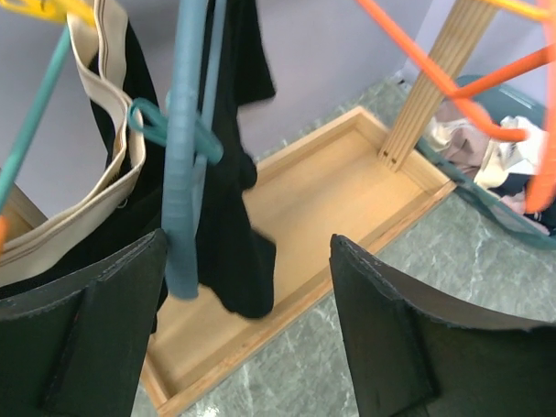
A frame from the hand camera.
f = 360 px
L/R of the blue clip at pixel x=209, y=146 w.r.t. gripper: Left
